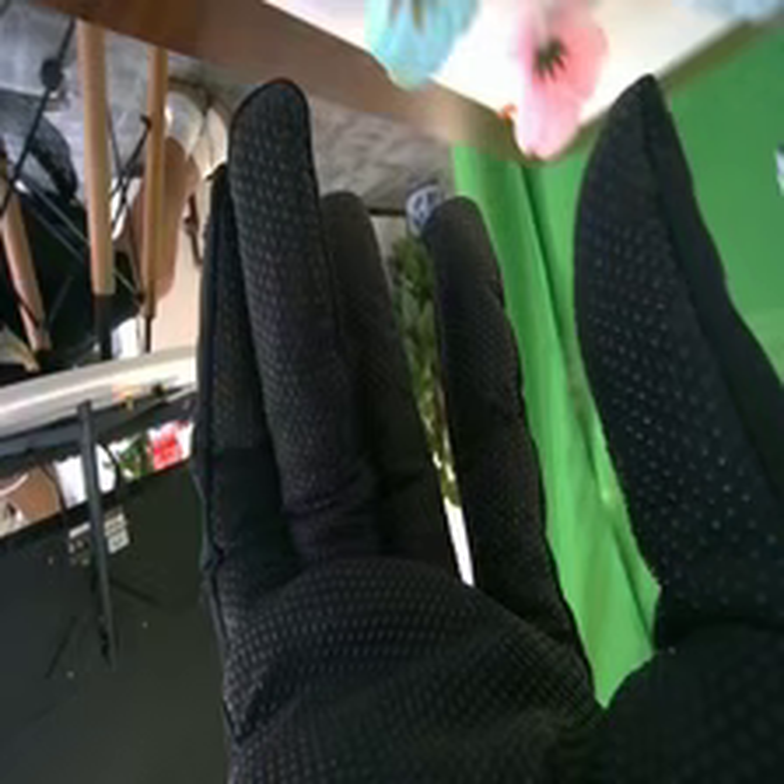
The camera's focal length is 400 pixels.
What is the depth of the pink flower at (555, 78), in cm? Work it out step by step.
Real size ~ 3.0 cm
Endpoints: (523, 78), (596, 78)
Size in the image = 596 - 523 = 73 px
Depth = focal length * real size / size in the image = 400 * 3.0 / 73 = 16.4 cm
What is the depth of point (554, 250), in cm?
113.1
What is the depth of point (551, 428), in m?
1.17
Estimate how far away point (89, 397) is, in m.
0.56
